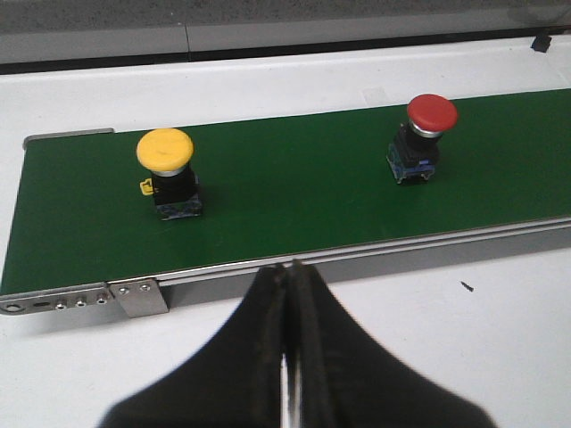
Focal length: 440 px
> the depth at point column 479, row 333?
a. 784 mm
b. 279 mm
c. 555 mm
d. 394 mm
d
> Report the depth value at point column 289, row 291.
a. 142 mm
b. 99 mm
b
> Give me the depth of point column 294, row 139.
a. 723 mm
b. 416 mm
b
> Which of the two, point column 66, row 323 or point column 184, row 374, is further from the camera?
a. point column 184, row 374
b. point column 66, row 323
b
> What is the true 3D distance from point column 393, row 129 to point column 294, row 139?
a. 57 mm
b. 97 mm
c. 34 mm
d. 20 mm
b
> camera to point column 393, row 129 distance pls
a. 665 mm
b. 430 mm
b
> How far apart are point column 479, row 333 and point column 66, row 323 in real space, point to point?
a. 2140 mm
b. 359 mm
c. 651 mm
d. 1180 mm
b
